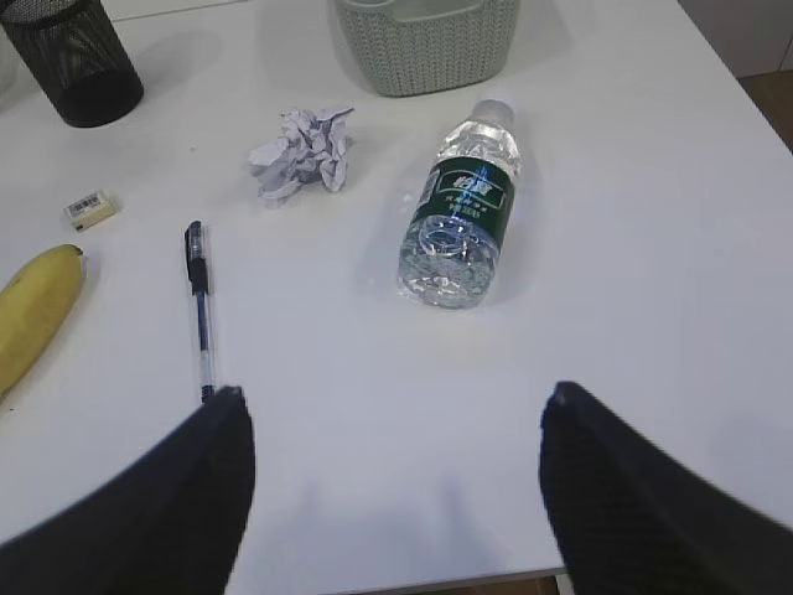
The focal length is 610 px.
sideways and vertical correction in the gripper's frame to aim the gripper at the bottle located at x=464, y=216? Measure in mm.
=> 47 millimetres to the right; 46 millimetres down.
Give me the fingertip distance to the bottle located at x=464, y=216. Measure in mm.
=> Roughly 254 millimetres.
